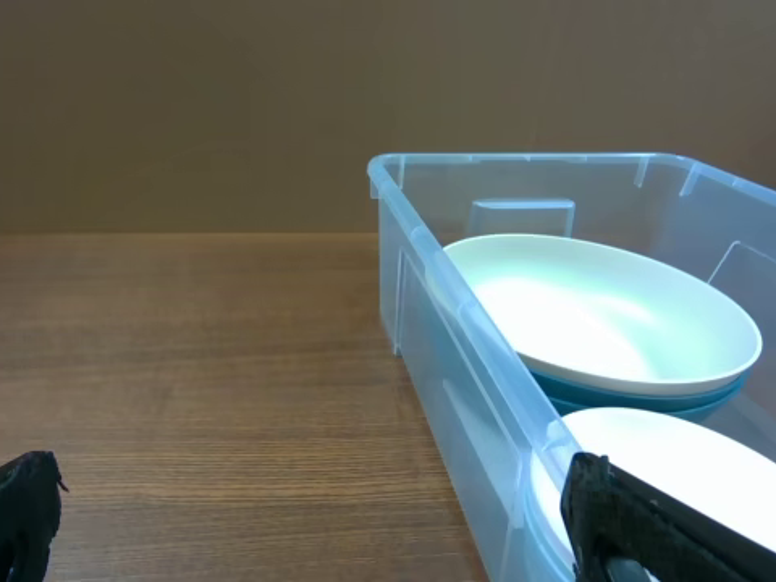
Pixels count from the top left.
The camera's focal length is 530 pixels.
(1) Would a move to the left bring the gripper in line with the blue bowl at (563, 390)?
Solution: Nope.
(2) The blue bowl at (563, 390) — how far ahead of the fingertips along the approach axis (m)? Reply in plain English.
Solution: About 0.16 m.
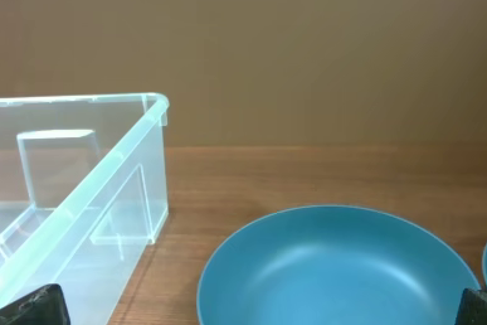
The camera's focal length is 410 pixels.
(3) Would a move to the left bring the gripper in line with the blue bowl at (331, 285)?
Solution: Nope.
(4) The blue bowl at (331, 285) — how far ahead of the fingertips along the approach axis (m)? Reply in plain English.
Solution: About 0.20 m.
